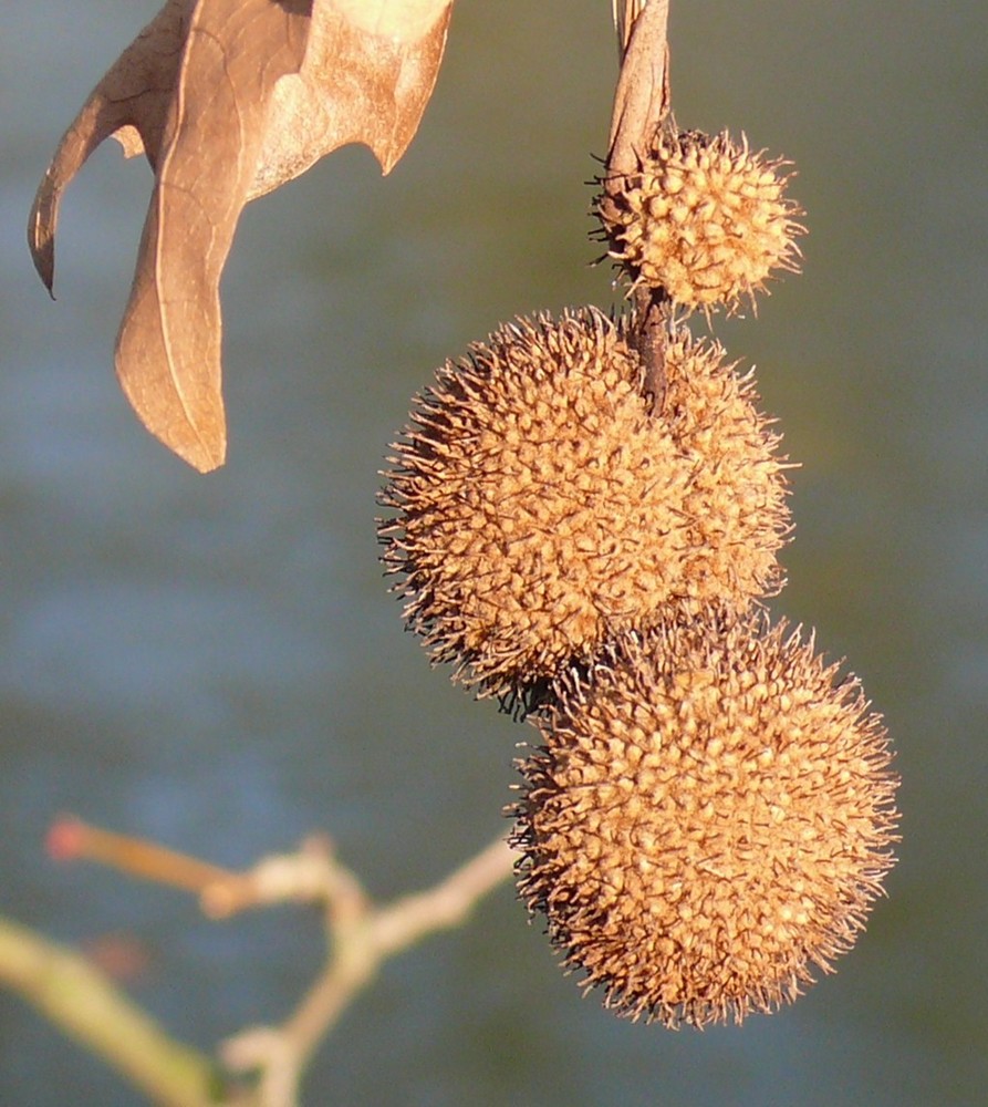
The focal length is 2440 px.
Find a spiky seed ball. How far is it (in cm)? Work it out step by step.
Location: (706, 820)
Edges: (636, 1016), (776, 628)
Span in the image = sqrt((776 - 636)^2 + (1016 - 628)^2) = 412 px
True span: about 2.9 cm
Depth = focal length * true span / span in the image = 2440 * 2.9 / 412 = 17.2 cm
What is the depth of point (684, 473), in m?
0.18
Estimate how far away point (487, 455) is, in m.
0.18
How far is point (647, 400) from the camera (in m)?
0.18
